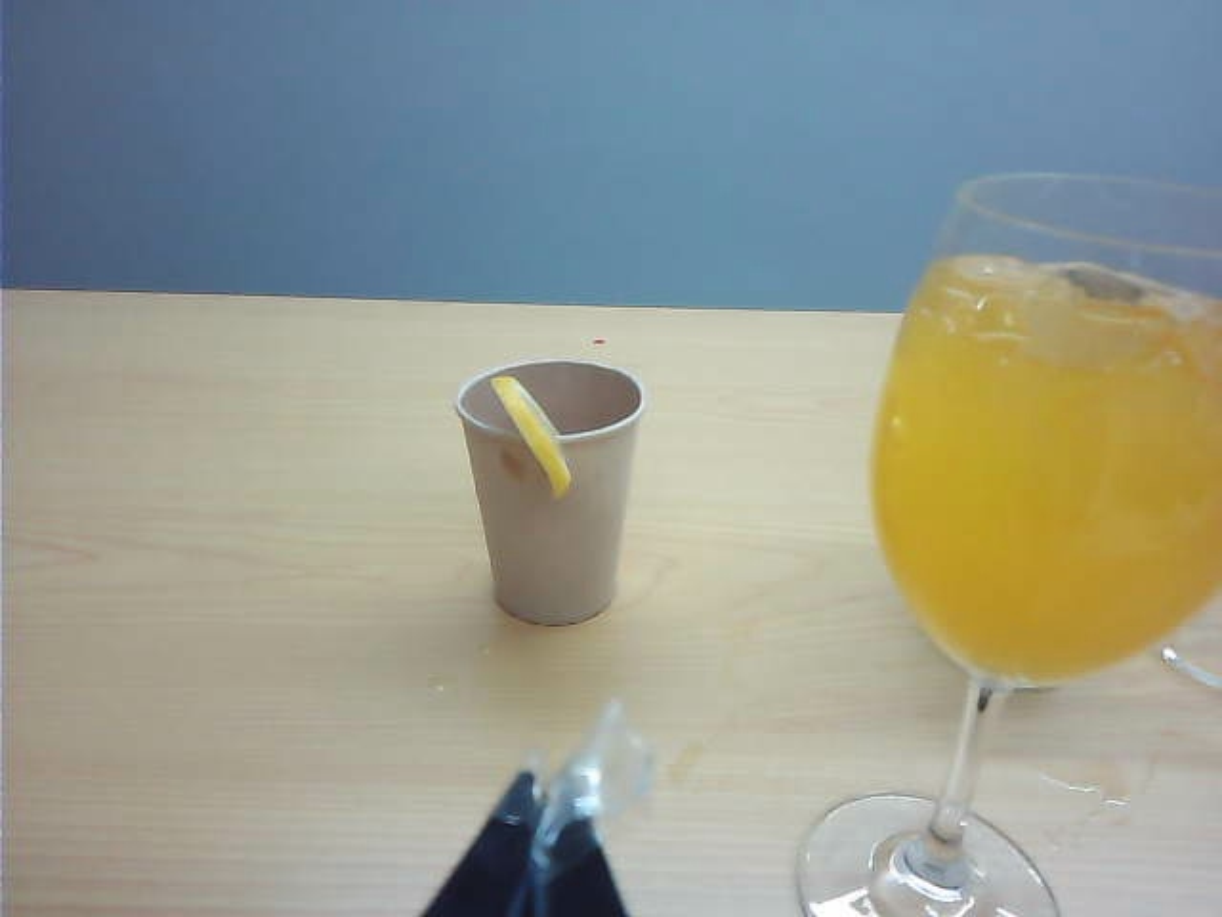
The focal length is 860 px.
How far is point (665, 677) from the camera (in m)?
0.34
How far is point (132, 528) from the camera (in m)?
0.42
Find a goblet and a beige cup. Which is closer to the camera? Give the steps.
Goblet: at (1041, 478), depth ≈ 15.4 cm
Beige cup: at (554, 545), depth ≈ 33.5 cm
Depths: 15.4 < 33.5
Answer: goblet
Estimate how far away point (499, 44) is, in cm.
63.7
